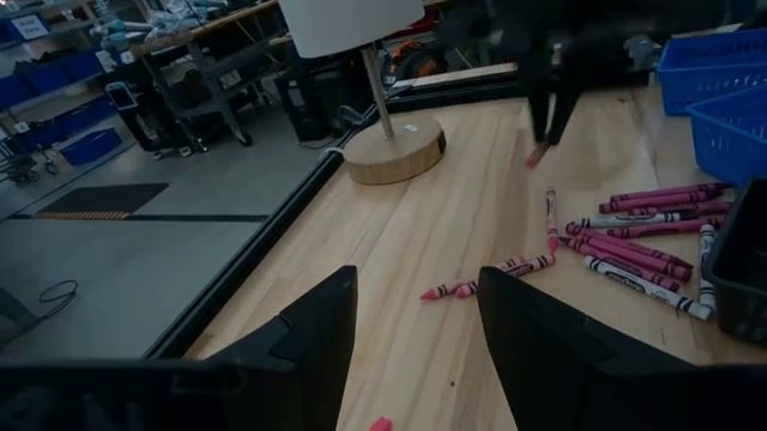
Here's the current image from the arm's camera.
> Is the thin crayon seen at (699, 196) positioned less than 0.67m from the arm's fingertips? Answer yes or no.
Yes
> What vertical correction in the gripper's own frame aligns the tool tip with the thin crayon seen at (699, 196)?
0.037m down
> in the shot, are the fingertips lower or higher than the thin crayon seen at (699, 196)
Lower
